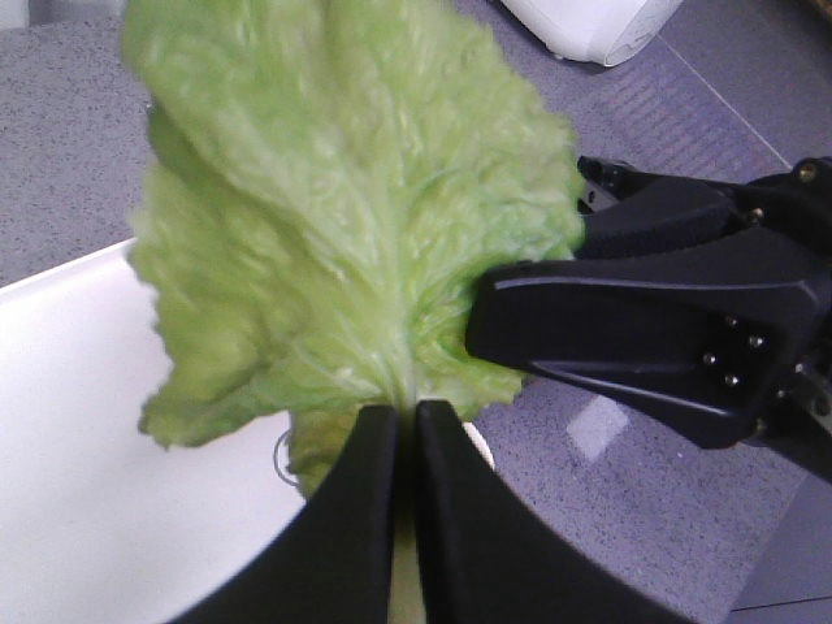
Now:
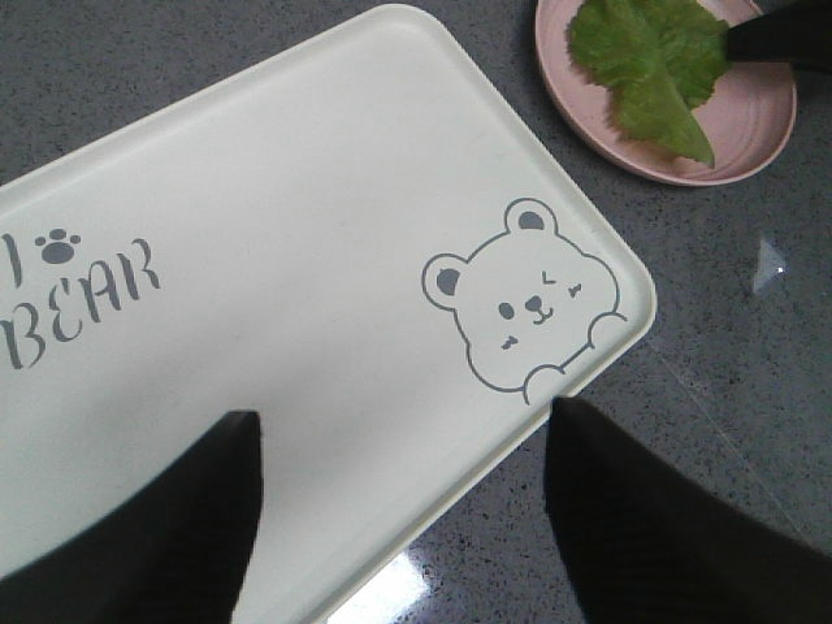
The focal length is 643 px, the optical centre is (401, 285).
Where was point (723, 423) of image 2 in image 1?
hidden
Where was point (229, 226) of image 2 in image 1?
[75, 402]
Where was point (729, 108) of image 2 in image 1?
hidden
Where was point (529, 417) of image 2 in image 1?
hidden
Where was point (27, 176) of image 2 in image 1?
out of view
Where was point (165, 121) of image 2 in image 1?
[20, 294]
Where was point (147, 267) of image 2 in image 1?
out of view
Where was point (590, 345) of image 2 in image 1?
hidden
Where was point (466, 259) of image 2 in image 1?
hidden
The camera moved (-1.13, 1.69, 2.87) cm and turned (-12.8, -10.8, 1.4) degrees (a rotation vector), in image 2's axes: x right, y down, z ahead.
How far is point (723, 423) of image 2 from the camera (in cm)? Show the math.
In image 1: hidden, so can't triangulate
Depth ~ 39.4 cm
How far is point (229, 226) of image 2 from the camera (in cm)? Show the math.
In image 1: (75, 402)
Lens distortion: small
Without the rotation = (75, 402) rotated by (12.8, 10.8, -1.4) degrees = (221, 259)
Parallax in y = 259 - 226 = 33 px
Pixels from centre = 259 - 285 = -26 px
Depth = (focal length * move down - pixels from centre * move ahead) / parallax = (643 * 1.69 - (-26) * 2.87) / 33 = (1086.67 - (-74.62)) / 33 = 1161.29 / 33 = 35.2 cm
